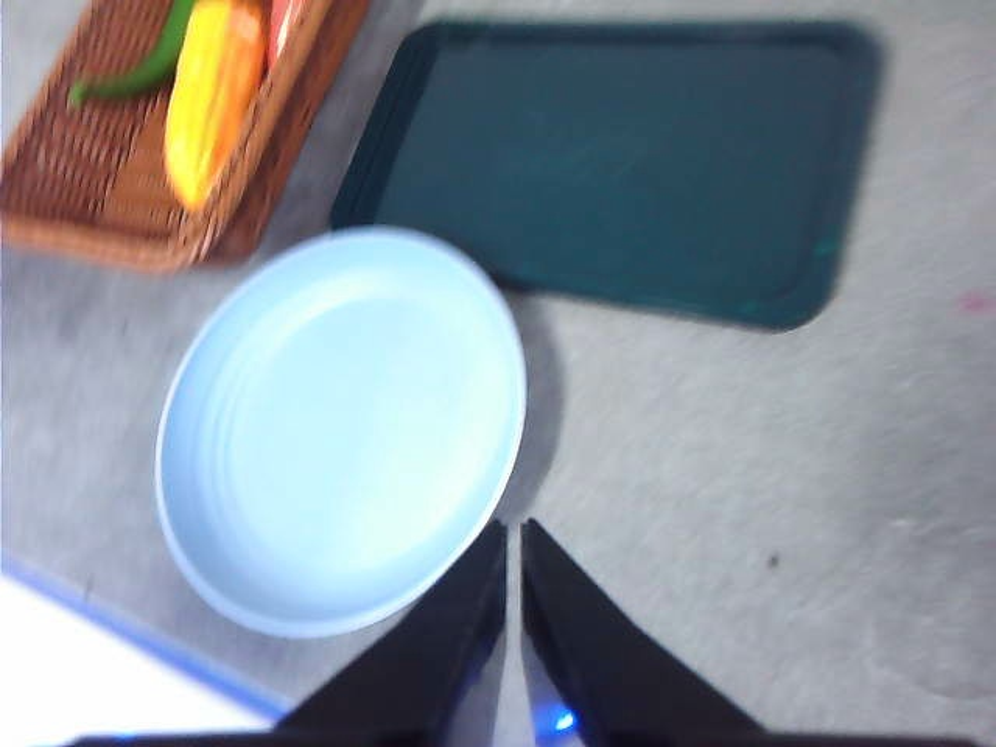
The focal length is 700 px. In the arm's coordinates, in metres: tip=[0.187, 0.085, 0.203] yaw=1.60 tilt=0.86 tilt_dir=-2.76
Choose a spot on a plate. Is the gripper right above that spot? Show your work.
Plate: at (340, 427)
Where the gripper would land: (679, 623)
Offset right in the image ≈ -0.160 m
Offset up in the image ≈ 0.097 m
Image right, in the arm's axes = (cos(yaw), sin(yaw)) = (cos(1.60), sin(1.60)) = (-0.029, 1.000)
Image up, in the arm's axes = (-sin(yaw), cos(yaw)) = (-1.000, -0.029)
Move = offset right × image right + offset up × image up = -0.160 × (-0.029, 1.000) + 0.097 × (-1.000, -0.029) = (-0.092, -0.163) m
Goal = tip + move = (0.187, 0.085) + (-0.092, -0.163) = (0.095, -0.078) m
Length of the move = √((-0.092)² + (-0.163)²) = 0.187 m
Lined up (within 0.02 m)? 0.187 ≥ 0.02, so no
